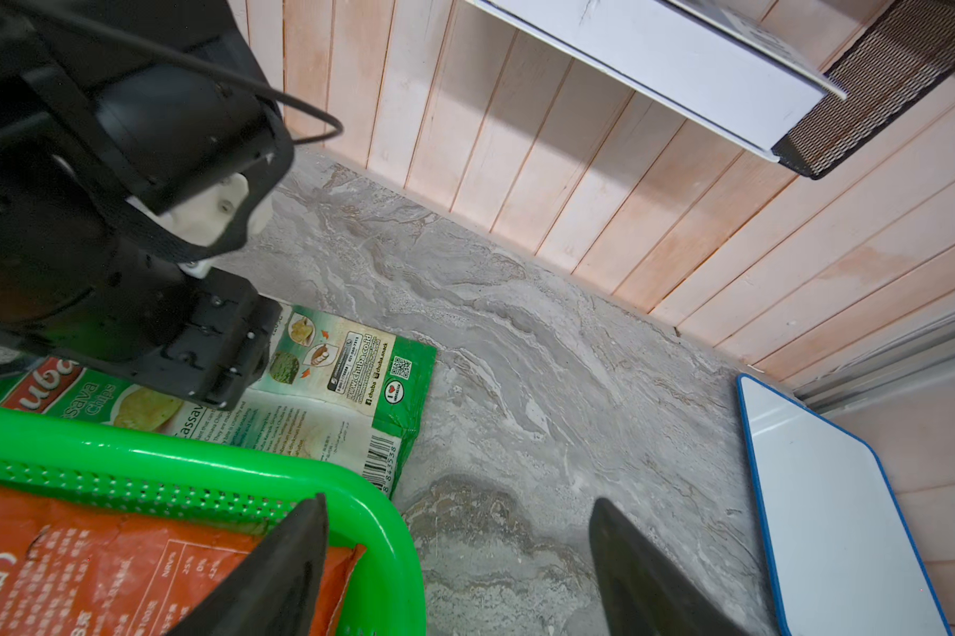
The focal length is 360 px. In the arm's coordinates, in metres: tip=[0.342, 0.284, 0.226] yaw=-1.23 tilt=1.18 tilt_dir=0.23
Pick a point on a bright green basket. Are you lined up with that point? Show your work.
Bright green basket: pixel (94, 465)
Where the gripper would land, going straight down: (394, 573)
Gap right in the image ≈ -0.152 m
Gap up in the image ≈ 0.035 m
Image right, in the arm's axes = (cos(yaw), sin(yaw)) = (cos(-1.23), sin(-1.23)) = (0.334, -0.942)
Image up, in the arm's axes = (-sin(yaw), cos(yaw)) = (0.942, 0.334)
Move = gap right * image right + gap up * image up = -0.152 * (0.334, -0.942) + 0.035 * (0.942, 0.334) = (-0.018, 0.155) m
Goal = tip + move = (0.342, 0.284) + (-0.018, 0.155) = (0.324, 0.439) m
Distance to move = sqrt((-0.018)^2 + 0.155^2) = 0.156 m
Lined up (within 0.02 m)? 0.156 >= 0.02, so no
